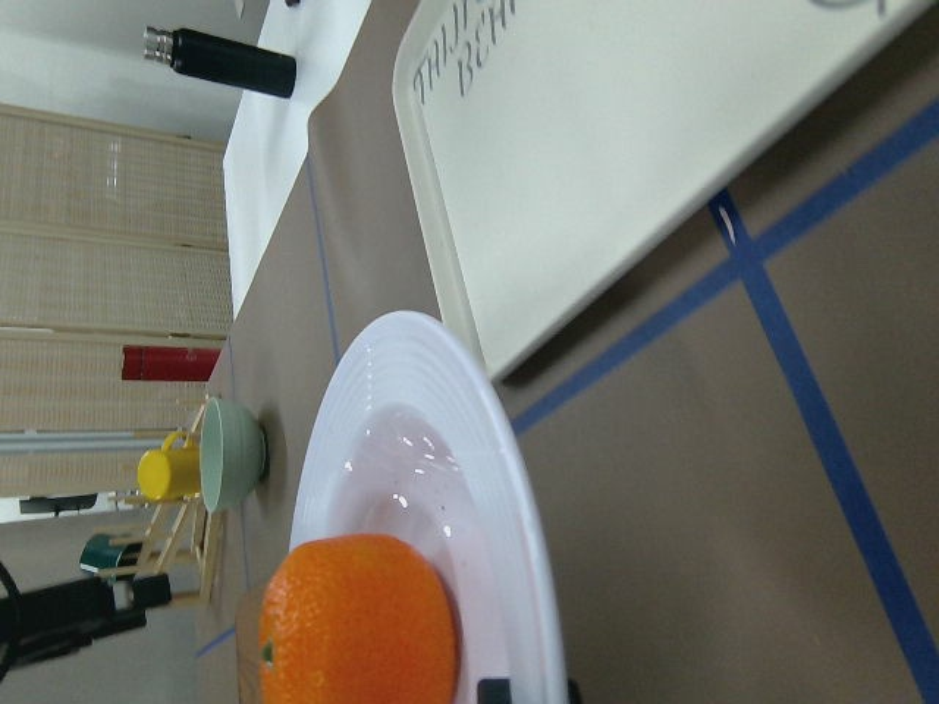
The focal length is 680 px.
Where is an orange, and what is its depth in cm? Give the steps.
Position in the image: (357, 619)
Edge pixels: (260, 618), (454, 618)
Apparent size = 454 - 260 = 194 px
Actual size ~ 6.1 cm
Distance = focal length * actual size / apparent size = 680 * 6.1 / 194 = 21.4 cm
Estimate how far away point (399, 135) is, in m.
0.511
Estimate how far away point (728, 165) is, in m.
0.257
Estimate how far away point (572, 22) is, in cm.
33.8
